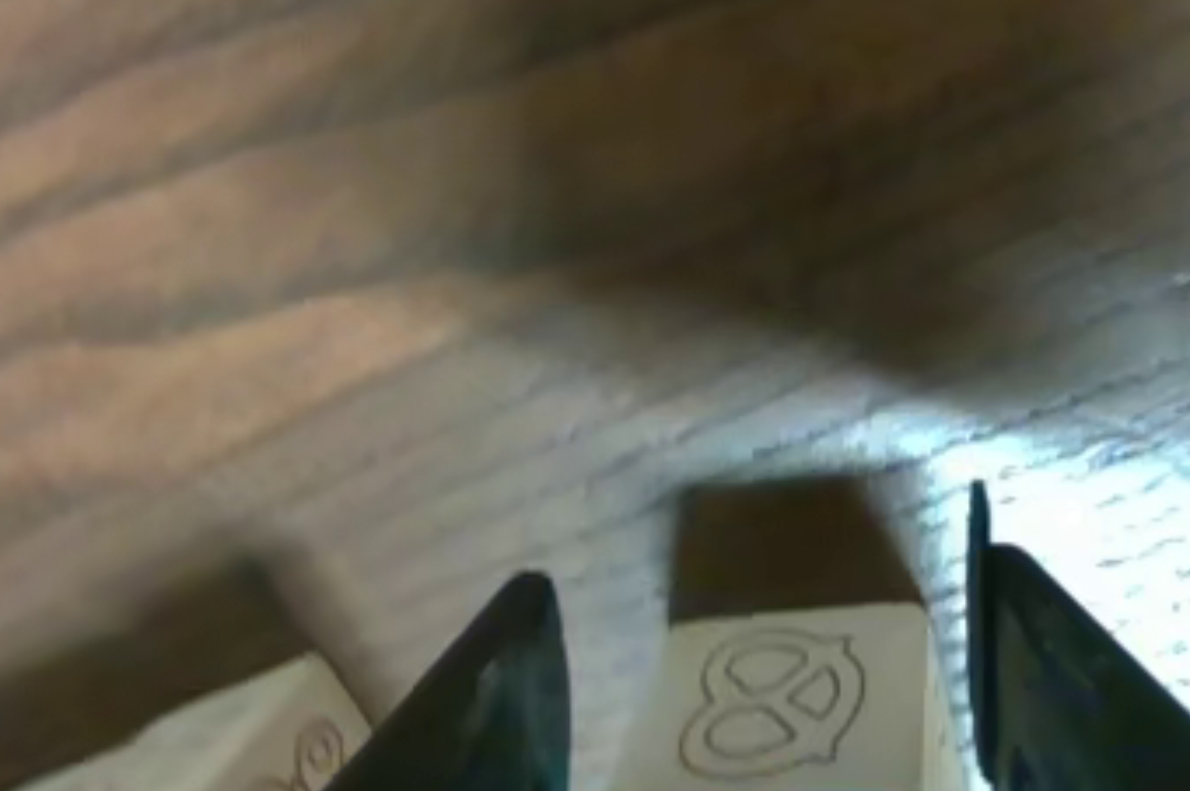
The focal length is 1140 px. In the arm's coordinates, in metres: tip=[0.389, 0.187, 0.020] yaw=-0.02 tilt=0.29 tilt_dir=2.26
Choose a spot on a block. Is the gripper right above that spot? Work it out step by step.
Block: pixel (789, 782)
Going straight down, the gripper lands at: (794, 518)
Gap right in the image ~ 0.004 m
Gap up in the image ~ -0.013 m
Image right, in the arm's axes = (cos(yaw), sin(yaw)) = (cos(-0.02), sin(-0.02)) = (1.000, -0.020)
Image up, in the arm's axes = (-sin(yaw), cos(yaw)) = (0.020, 1.000)
Move = gap right * image right + gap up * image up = 0.004 * (1.000, -0.020) + (-0.013) * (0.020, 1.000) = (0.004, -0.013) m
Goal = tip + move = (0.389, 0.187) + (0.004, -0.013) = (0.393, 0.174) m
Length of the move = sqrt(0.004**2 + (-0.013)**2) = 0.014 m
Lined up (within 0.02 m)? 0.014 < 0.02, so yes
